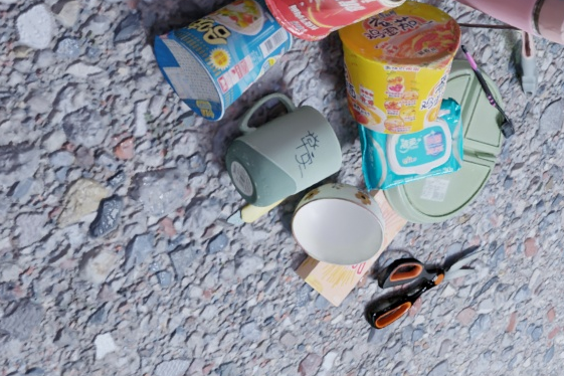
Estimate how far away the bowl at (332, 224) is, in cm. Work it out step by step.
Opposite edges: (291, 224), (383, 224)
Physical span ≈ 11.3 cm
Apparent span = 383 - 291 = 92 px
Focal length ≈ 920 px
Depth = focal length · physical span / apparent span = 920 · 11.3 / 92 = 113.0 cm
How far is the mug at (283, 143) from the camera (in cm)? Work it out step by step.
Opposite edges: (228, 173), (327, 120)
Physical span ≈ 12.5 cm
Apparent span = √((327 - 228)² + (173 - 120)²) = 112 px
Depth = focal length · physical span / apparent span = 920 · 12.5 / 112 = 102.7 cm
